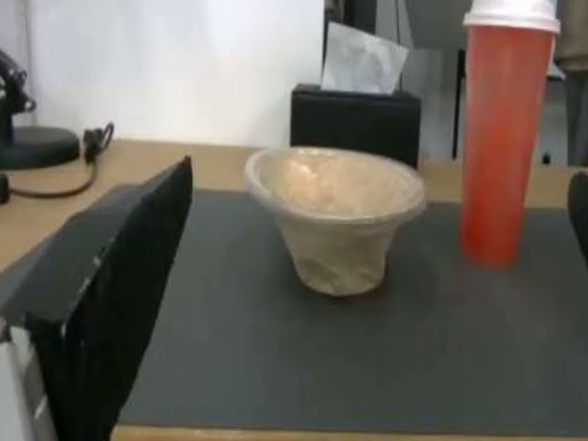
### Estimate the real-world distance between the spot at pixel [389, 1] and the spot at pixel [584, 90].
1.586 meters.

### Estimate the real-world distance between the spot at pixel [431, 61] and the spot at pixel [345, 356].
2.771 meters.

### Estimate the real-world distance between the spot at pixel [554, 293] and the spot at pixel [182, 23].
0.712 meters.

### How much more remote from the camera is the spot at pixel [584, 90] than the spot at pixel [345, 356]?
0.976 meters.

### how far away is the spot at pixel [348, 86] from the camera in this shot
0.768 meters.

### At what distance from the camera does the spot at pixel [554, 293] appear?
0.415 meters.

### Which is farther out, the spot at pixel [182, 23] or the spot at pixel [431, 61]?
The spot at pixel [431, 61].

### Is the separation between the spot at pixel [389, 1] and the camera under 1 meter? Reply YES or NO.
NO.

